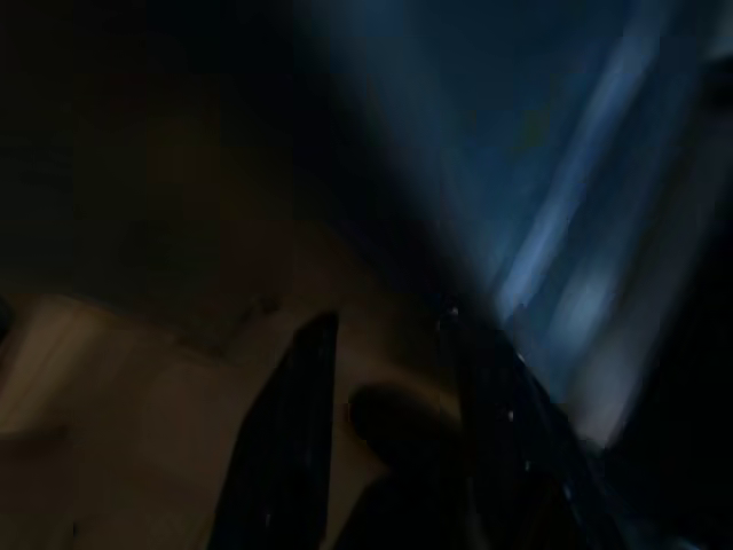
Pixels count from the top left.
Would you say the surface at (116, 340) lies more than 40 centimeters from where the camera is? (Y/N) Y
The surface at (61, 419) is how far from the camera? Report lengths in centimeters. 83.5 centimeters
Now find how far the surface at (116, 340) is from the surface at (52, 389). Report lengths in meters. 0.139 meters
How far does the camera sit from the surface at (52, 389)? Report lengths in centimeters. 83.4 centimeters
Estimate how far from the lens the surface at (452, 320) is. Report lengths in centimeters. 9.7 centimeters
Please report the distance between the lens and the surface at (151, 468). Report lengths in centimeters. 79.5 centimeters
